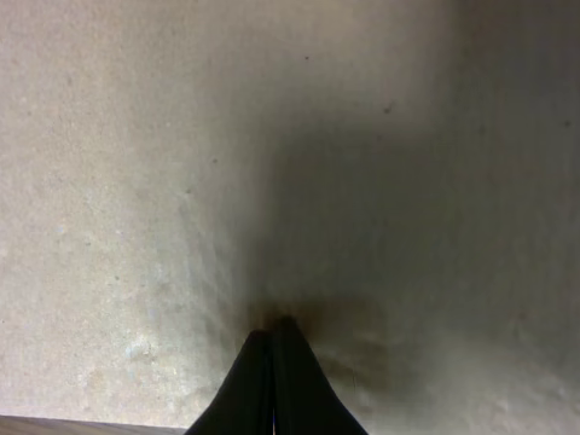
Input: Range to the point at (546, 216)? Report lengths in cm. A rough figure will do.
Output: Approximately 9 cm
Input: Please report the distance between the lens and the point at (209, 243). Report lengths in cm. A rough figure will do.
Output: Approximately 10 cm
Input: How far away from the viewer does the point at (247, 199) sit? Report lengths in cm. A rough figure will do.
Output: Approximately 10 cm
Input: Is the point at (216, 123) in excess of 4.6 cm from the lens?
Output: Yes
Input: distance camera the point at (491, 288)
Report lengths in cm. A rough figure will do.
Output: Approximately 10 cm
